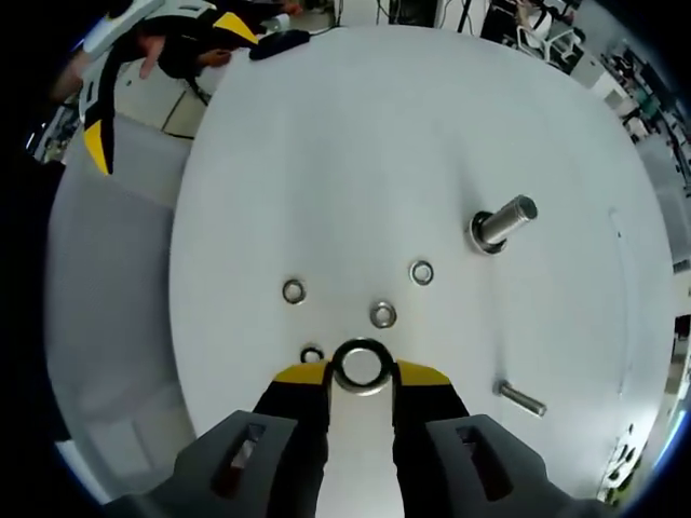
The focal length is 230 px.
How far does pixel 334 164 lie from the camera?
7.46 inches

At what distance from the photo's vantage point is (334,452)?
14.1cm

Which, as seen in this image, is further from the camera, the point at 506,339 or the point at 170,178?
the point at 170,178

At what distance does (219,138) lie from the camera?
0.210 metres

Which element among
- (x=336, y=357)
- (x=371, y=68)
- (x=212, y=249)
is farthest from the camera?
(x=371, y=68)

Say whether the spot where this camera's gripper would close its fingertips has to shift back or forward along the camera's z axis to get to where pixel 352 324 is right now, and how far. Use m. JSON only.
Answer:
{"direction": "forward", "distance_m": 0.037}

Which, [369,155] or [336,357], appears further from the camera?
[369,155]

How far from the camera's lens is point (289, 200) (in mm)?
185

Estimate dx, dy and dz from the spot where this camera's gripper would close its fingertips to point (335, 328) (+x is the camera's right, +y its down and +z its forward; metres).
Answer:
(-0.018, -0.014, 0.037)

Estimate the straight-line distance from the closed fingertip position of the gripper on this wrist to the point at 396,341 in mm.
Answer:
43

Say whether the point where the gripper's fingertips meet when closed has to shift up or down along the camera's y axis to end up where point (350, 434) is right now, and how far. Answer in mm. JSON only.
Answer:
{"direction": "down", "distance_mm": 73}

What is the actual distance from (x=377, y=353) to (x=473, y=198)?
0.152 meters

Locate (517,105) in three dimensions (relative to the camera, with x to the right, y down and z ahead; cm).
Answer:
(23.5, -22.7, 20.4)

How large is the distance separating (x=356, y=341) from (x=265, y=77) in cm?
35.8

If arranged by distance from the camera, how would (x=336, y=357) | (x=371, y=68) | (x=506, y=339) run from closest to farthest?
(x=336, y=357), (x=506, y=339), (x=371, y=68)

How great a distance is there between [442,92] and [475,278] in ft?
0.743

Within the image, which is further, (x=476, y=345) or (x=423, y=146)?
(x=423, y=146)

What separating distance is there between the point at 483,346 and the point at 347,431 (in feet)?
0.414

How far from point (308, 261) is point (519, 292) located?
18.0cm

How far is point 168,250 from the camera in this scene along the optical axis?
7.40 inches

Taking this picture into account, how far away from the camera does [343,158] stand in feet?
0.625

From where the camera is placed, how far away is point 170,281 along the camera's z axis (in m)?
0.179

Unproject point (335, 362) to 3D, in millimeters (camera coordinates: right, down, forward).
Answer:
(-10, 55, 121)

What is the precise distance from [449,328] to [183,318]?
0.236m

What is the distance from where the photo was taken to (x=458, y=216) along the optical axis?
0.174m

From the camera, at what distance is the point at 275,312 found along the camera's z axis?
167 mm

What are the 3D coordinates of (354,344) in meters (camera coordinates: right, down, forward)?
(0.000, 0.046, 0.126)
